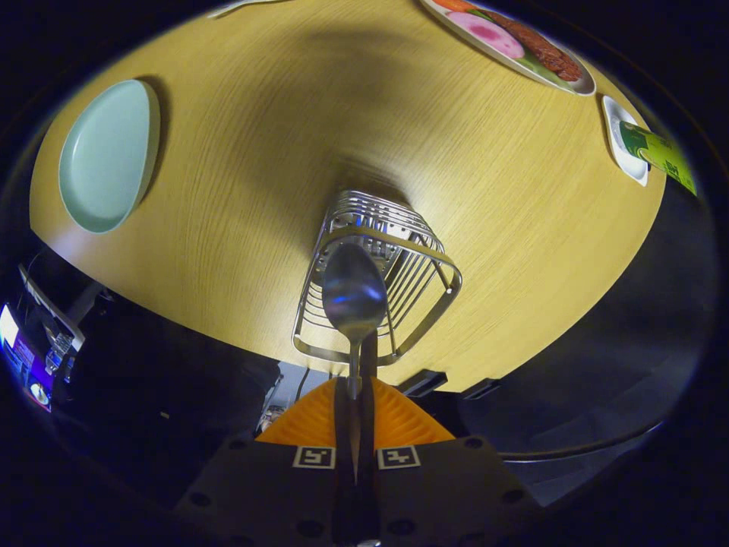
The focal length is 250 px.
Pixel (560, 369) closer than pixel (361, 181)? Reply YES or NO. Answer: NO
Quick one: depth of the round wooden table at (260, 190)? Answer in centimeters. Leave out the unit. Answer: 17.8
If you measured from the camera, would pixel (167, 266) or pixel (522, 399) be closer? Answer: pixel (167, 266)
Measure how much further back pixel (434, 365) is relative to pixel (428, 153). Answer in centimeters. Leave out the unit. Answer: 17.3
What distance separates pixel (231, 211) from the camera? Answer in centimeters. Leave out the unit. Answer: 18.8
